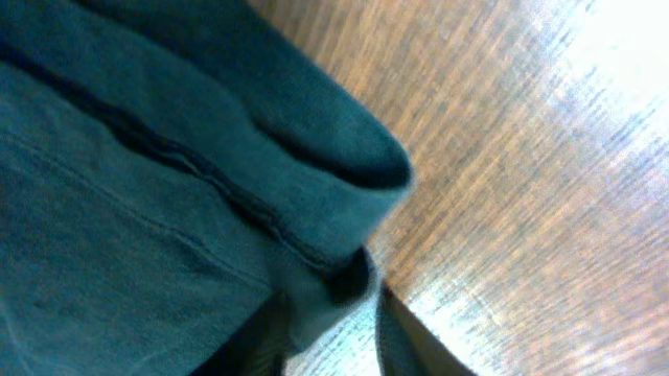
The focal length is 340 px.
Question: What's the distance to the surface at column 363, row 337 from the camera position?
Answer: 4 in.

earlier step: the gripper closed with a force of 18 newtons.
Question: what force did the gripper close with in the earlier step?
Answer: it closed with a force of 18 newtons.

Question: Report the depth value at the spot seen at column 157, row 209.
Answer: 3 in.

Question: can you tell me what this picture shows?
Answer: a dark blue-green piece of folded fabric with stitched seams lies on a brown wood-grain surface, with the dark, blurry tips of what looks like a gripper at the bottom edge.

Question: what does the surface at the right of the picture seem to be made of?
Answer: it looks like wood, with a visible brown grain.

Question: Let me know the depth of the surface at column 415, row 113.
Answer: 3 in.

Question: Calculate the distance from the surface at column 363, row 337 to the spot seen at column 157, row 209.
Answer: 3 in.

